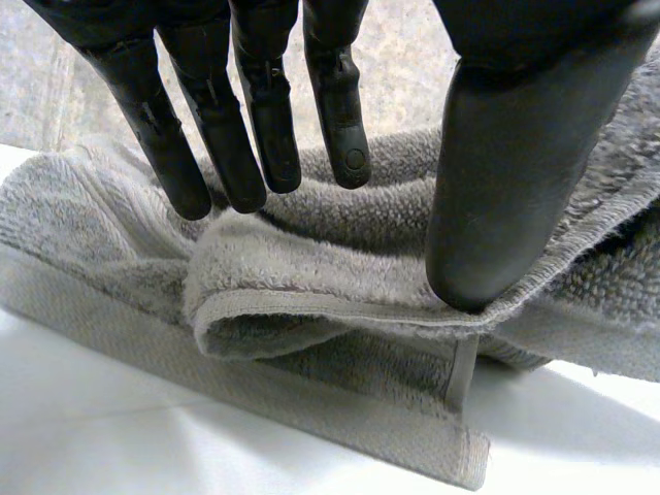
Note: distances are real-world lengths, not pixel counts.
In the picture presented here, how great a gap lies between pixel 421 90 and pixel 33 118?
0.684m

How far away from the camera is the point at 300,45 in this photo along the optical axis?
667 mm

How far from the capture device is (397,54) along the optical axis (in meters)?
0.786

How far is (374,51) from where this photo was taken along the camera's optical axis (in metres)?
0.755

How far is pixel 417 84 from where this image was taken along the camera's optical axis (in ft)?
2.750

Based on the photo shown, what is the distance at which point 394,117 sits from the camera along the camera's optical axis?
834 mm

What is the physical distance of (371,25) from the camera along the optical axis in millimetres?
733

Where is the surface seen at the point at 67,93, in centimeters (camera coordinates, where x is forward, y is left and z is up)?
(51.6, 33.9, 20.3)

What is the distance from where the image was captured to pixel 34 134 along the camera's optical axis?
0.510 m

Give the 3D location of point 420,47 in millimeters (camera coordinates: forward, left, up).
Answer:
(812, -180, 410)

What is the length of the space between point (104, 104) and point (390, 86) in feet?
1.681

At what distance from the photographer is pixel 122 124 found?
0.562 metres

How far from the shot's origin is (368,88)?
77.4 centimetres

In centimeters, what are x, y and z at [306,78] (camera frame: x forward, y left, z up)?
(69.4, 4.2, 29.6)
